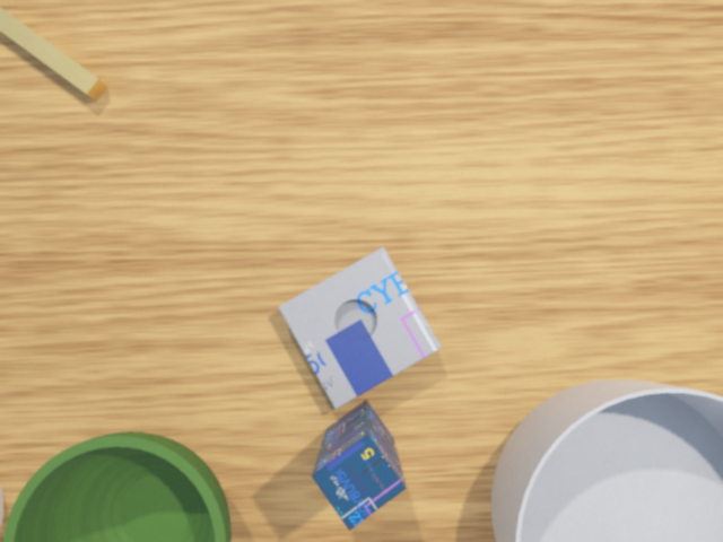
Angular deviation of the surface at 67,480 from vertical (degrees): 21
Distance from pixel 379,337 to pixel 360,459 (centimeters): 8.5
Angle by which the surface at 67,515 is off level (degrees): 57
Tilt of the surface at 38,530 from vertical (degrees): 13
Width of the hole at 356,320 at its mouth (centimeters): 2.2
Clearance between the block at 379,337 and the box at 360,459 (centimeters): 0.6
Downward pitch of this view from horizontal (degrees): 86
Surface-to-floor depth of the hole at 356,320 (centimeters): 0.6
